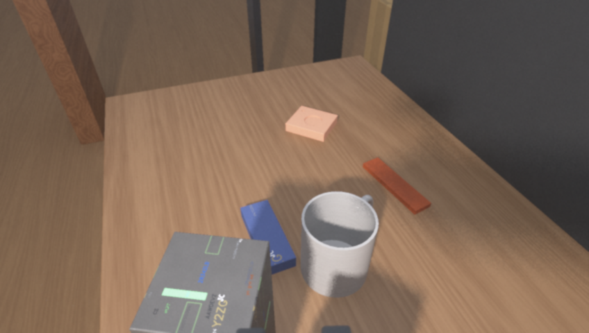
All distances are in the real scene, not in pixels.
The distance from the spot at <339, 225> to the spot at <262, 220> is 107 millimetres.
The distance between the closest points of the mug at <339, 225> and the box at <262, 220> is 6 millimetres.
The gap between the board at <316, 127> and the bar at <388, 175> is 94 millimetres.
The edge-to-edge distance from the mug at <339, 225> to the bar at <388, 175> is 87 millimetres.
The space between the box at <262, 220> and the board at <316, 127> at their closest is 190 millimetres.
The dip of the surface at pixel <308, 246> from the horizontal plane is 90°.
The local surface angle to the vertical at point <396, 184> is 90°.
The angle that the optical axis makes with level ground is 41°.
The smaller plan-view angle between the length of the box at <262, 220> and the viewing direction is 23°.
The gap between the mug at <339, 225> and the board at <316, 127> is 212 millimetres.
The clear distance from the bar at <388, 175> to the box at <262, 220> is 182 millimetres.
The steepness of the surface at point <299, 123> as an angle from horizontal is 1°.
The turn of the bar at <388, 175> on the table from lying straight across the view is 60°.
